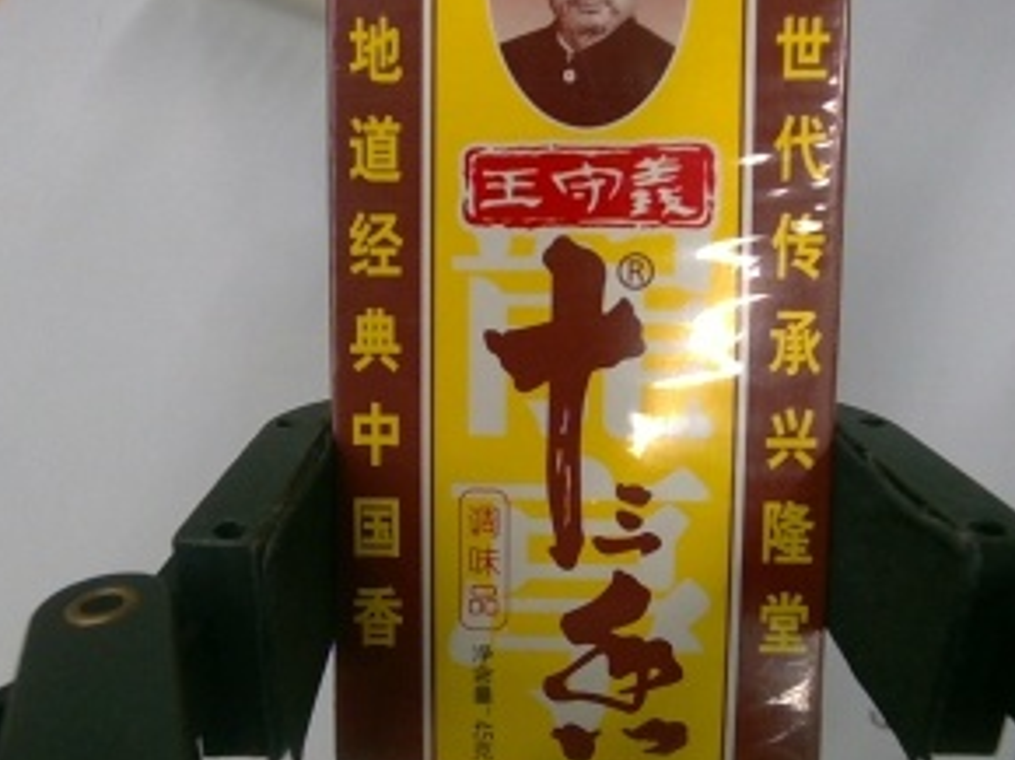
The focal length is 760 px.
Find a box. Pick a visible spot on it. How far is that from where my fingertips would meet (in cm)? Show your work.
Where the fingertips would meet: pixel (559, 460), depth ≈ 11.4 cm
Box: pixel (589, 134), depth ≈ 7.8 cm
Forward = object depth - fingertip depth = 7.8 - 11.4 = -3.6 cm
Right of the fingertips ≈ 0.0 cm
Down from the fingertips ≈ -3.6 cm
Distance = √(forward² + right² + down²) = √((-3.6)² + 0.0² + (-3.6)²) = 5.1 cm
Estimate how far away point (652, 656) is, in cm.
8.2
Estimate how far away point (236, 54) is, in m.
0.26
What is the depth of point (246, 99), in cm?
25.2
